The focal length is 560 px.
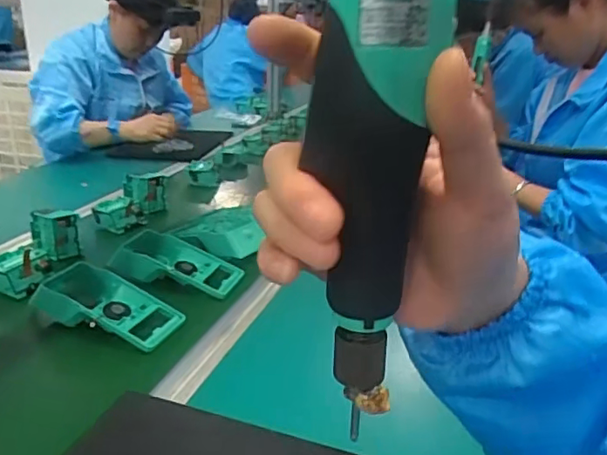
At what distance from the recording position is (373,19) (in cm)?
18.0

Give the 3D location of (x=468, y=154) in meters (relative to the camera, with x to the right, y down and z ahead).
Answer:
(0.057, -0.025, 0.195)

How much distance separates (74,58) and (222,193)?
52.2cm

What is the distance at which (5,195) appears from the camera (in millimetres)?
1256

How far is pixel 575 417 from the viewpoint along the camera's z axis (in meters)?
0.298

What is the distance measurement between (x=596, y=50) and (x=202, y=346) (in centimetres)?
95.2

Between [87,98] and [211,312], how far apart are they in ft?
2.923

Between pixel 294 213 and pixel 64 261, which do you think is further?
pixel 64 261

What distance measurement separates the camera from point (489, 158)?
199 mm

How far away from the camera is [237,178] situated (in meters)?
1.362

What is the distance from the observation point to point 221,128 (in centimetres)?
176.9

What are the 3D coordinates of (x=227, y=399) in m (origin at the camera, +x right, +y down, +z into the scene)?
(-0.079, 0.179, 0.579)

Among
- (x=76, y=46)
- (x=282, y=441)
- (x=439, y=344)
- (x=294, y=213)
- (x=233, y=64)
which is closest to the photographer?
(x=294, y=213)

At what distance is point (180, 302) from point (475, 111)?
2.002 ft

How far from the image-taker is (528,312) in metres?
0.271

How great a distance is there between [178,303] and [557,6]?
2.818 ft

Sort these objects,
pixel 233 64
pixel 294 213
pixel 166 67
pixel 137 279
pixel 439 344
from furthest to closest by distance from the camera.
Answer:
pixel 233 64 → pixel 166 67 → pixel 137 279 → pixel 439 344 → pixel 294 213

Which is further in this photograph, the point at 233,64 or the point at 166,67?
the point at 233,64

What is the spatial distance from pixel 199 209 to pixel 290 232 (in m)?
0.957

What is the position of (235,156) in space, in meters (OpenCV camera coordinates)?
(-0.175, -0.181, 1.428)

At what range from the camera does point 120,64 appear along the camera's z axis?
146.5 cm

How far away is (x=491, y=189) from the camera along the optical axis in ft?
0.681

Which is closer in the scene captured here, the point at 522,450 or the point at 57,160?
the point at 522,450
